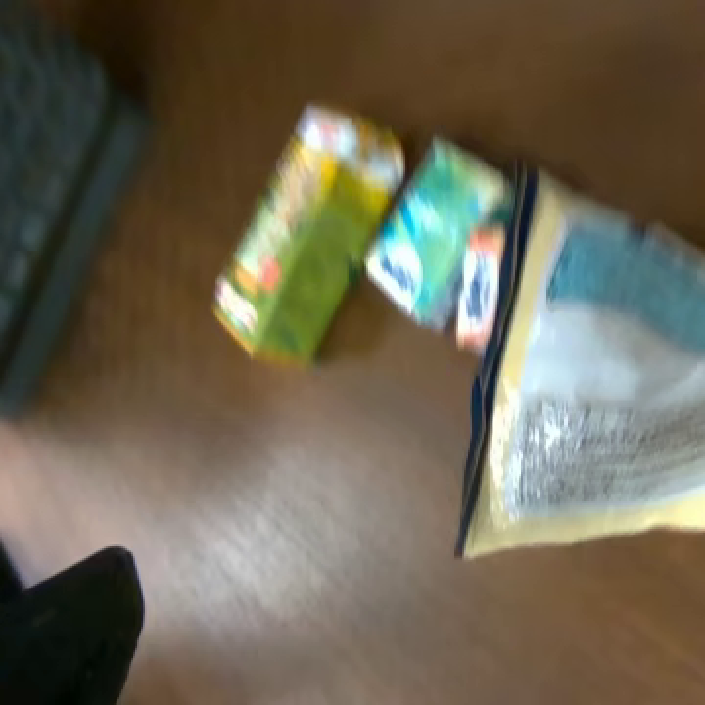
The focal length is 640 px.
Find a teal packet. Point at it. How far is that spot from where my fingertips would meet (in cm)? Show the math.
Where the fingertips would meet: pixel (439, 583), depth ≈ 9.5 cm
Teal packet: pixel (457, 188), depth ≈ 29.4 cm
Ahead = object depth - fingertip depth = 29.4 - 9.5 = 19.9 cm
Right of the fingertips ≈ 0.8 cm
Down from the fingertips ≈ -10.9 cm
Distance = √(ahead² + right² + down²) = √(19.9² + 0.8² + (-10.9)²) = 22.7 cm
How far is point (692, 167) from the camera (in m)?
0.263
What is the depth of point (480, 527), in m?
0.205
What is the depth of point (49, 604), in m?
0.074
